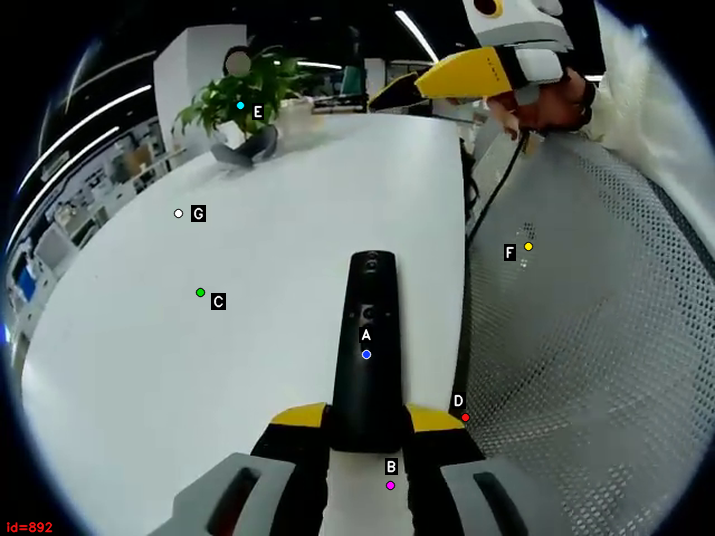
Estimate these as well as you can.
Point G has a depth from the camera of 12.7 in.
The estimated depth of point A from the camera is 4.8 in.
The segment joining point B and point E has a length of 27.6 in.
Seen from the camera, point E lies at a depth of 15.0 in.
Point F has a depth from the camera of 6.1 in.
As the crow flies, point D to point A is 3.4 in.
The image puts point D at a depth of 5.3 in.
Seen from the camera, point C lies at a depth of 7.5 in.
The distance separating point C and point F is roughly 11.7 in.
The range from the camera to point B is 3.7 in.
